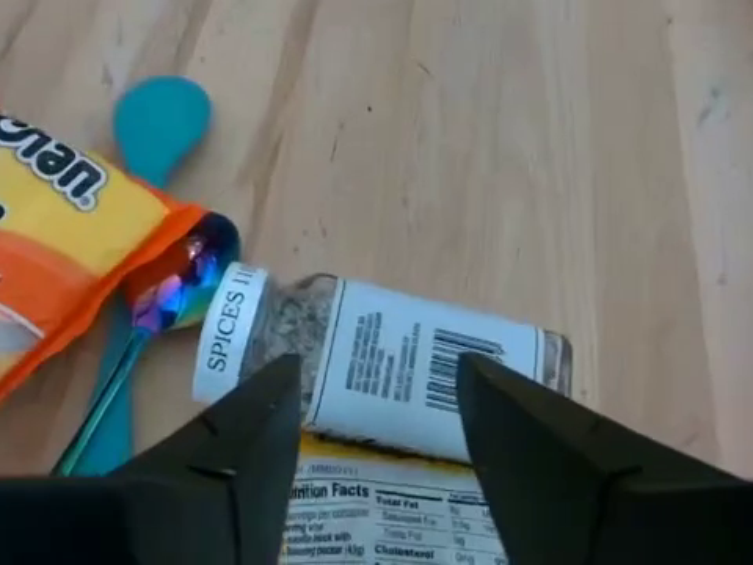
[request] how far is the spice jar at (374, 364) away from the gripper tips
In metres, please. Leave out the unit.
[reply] 0.03
